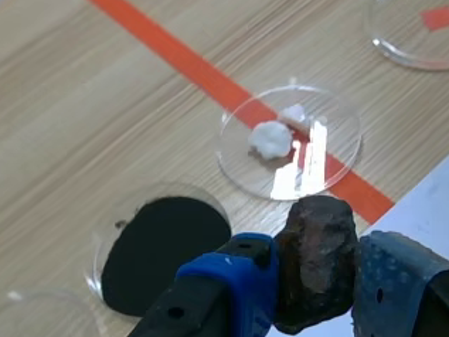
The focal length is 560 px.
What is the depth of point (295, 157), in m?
0.34
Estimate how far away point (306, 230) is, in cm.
13.2
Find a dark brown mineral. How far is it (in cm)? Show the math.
Pixel: (319, 238)
Endpoints: (315, 324), (317, 196)
Size in the image = √((317 - 315)² + (324 - 196)²) = 128 px
Actual size ≈ 3.2 cm
Distance = focal length · actual size / size in the image = 560 · 3.2 / 128 = 14.0 cm
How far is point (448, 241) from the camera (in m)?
0.30
